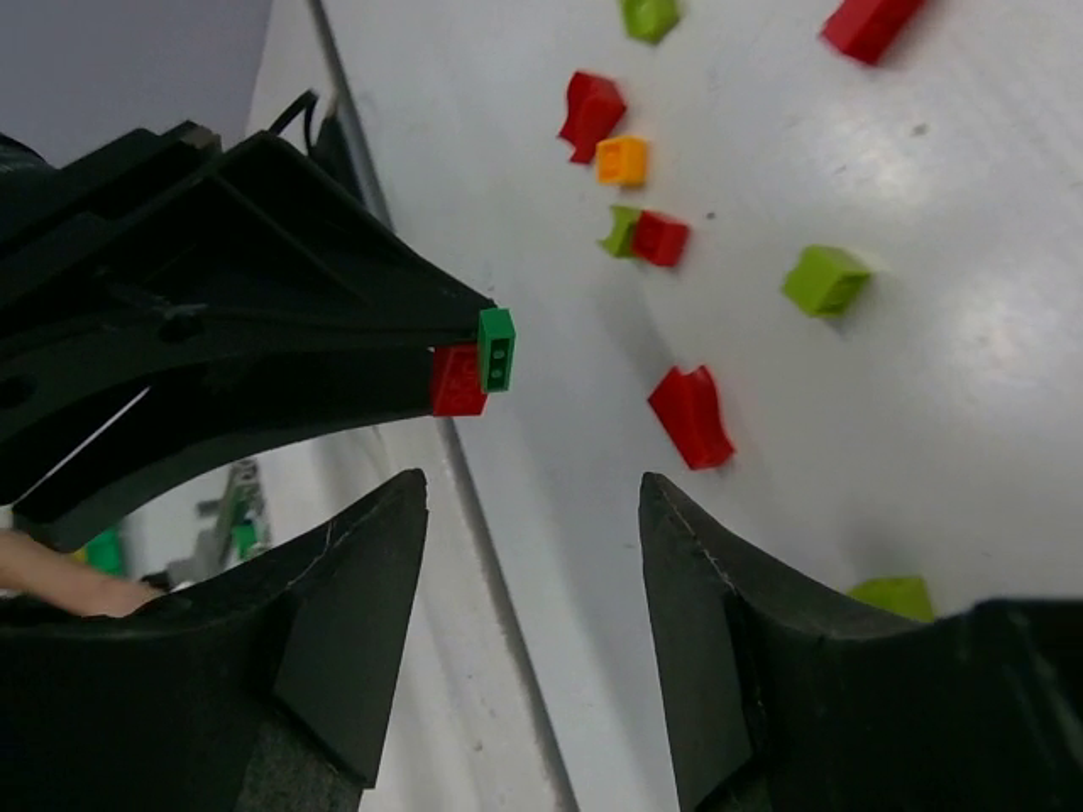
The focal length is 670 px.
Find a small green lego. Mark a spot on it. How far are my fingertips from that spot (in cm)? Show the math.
Where the fingertips would meet: pixel (530, 485), depth ≈ 14.9 cm
Small green lego: pixel (830, 278), depth ≈ 17.9 cm
Forward = object depth − fingertip depth = 17.9 − 14.9 = 3.0 cm
Right of the fingertips ≈ 8.0 cm
Down from the fingertips ≈ -5.2 cm
Straight-line distance = √(forward² + right² + down²) = √(3.0² + 8.0² + (-5.2)²) = 10.0 cm
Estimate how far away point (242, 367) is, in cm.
19.7
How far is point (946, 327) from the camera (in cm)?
16.9
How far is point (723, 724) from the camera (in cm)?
7.0
